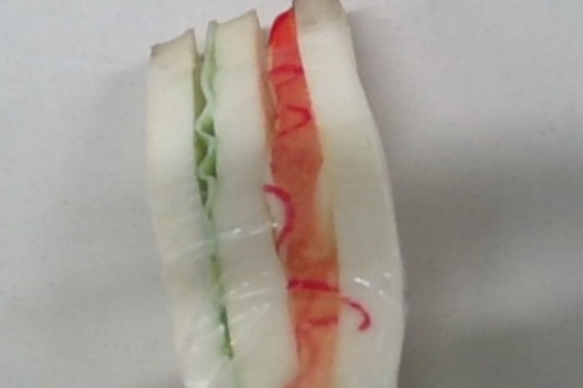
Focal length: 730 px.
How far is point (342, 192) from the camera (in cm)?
13.8
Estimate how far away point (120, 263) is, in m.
0.209
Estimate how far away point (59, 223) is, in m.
0.207
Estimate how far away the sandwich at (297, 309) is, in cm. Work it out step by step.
True span ≈ 4.4 cm
Edges: (173, 332), (404, 291)
Span in pixels = √((404 − 173)² + (332 − 291)²) = 235 px
Depth = focal length × true span / span in pixels = 730 × 4.4 / 235 = 13.7 cm
